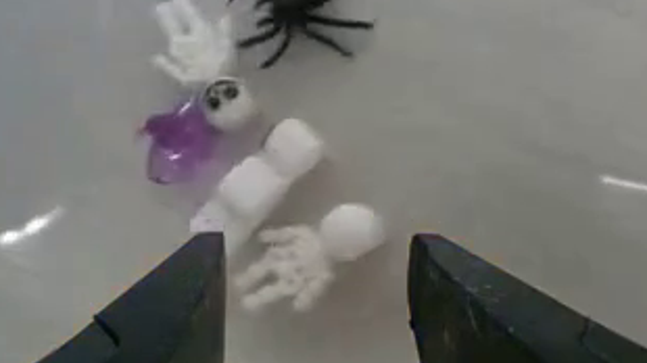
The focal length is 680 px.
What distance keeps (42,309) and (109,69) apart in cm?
6.7

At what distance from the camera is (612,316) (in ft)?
0.47

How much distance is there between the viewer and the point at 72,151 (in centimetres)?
17.8

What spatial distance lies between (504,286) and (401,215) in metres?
0.07

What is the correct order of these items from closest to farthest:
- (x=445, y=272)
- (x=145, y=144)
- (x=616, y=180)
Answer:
(x=445, y=272) < (x=616, y=180) < (x=145, y=144)

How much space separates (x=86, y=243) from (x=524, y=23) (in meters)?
0.12

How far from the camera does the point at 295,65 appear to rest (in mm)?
161

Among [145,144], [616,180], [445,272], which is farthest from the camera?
[145,144]

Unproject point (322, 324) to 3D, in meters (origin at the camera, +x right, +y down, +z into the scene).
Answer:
(-0.001, 0.033, 0.158)

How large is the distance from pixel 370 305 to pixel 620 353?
8.6 cm

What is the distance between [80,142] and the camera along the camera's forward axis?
177 millimetres

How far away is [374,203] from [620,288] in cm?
5.3

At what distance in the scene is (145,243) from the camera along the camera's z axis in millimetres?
171

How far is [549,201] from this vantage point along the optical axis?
0.15m

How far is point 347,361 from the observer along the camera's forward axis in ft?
0.51

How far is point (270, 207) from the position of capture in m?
0.15

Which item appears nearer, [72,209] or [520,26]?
[520,26]

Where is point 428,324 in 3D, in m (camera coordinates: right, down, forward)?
(0.015, 0.020, 0.100)

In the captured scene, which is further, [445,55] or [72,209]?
[72,209]

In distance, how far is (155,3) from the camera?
173 millimetres

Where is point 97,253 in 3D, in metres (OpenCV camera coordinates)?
(-0.059, 0.019, 0.174)

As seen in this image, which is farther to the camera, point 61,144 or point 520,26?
point 61,144

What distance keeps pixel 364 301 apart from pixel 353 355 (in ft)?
0.04
